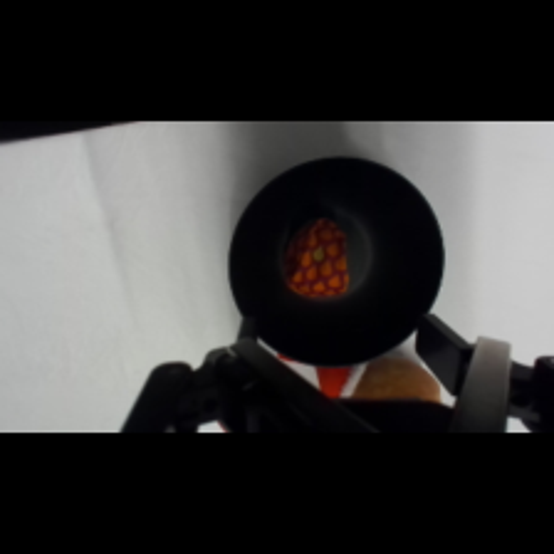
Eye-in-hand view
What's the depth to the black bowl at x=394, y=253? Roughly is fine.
11 in.
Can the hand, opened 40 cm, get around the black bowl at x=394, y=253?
Yes.
